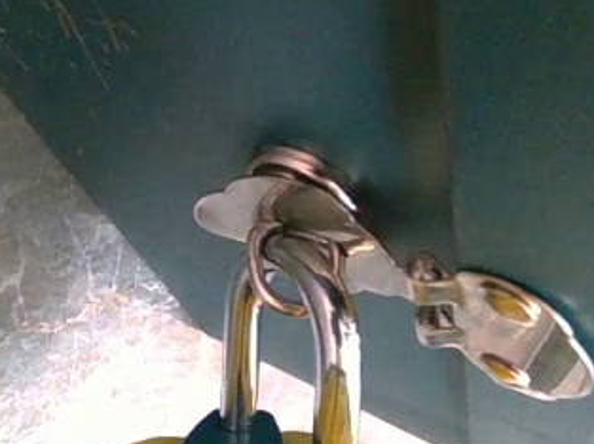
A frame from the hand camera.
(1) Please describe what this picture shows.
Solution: The picture shows a padlock's shiny shackle passed through a metal fastening on a dark blue-green surface, with a pale, mottled surface visible at the lower left.
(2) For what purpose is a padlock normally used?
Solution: Securing something against opening
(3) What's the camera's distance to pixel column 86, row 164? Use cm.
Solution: 9.3
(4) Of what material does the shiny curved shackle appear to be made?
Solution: Polished metal
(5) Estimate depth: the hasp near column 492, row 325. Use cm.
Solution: 6.8
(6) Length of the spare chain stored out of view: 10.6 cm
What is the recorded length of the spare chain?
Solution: The recorded length of the spare chain is 10.6 cm.
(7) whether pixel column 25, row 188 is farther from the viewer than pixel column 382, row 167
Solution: yes
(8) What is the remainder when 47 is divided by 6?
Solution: The remainder is 5.
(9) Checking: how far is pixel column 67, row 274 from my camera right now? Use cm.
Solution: 11.2
